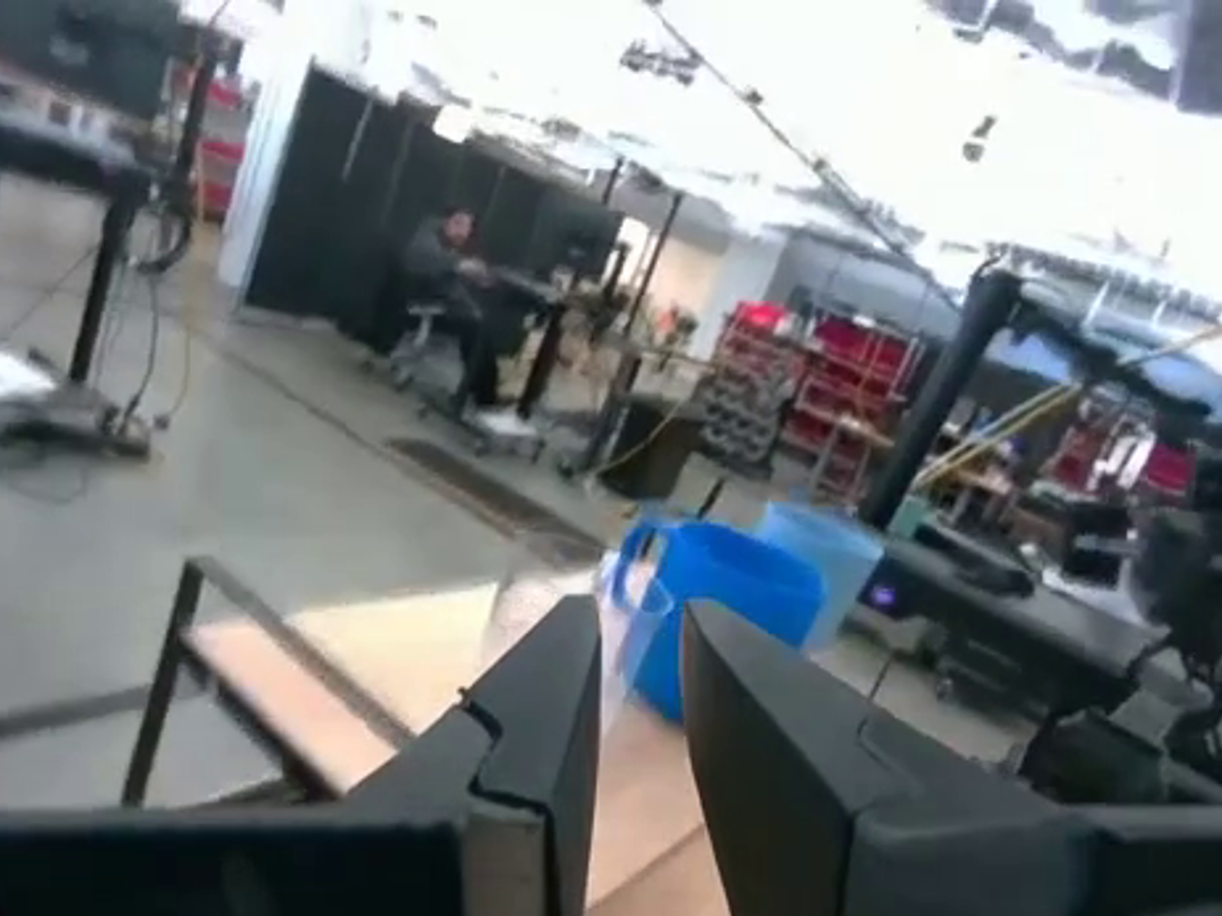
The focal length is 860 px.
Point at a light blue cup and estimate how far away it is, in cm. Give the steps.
Position in the image: (824, 537)
Edges: (755, 530), (859, 592)
Apparent size = sqrt((859 - 755)^2 + (592 - 530)^2) = 121 px
True size ≈ 7.6 cm
Depth = focal length * true size / apparent size = 860 * 7.6 / 121 = 54.0 cm
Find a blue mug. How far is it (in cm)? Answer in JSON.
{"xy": [753, 592], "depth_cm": 41.3}
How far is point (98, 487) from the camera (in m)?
2.327
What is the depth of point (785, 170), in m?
4.557
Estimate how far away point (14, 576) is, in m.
1.861
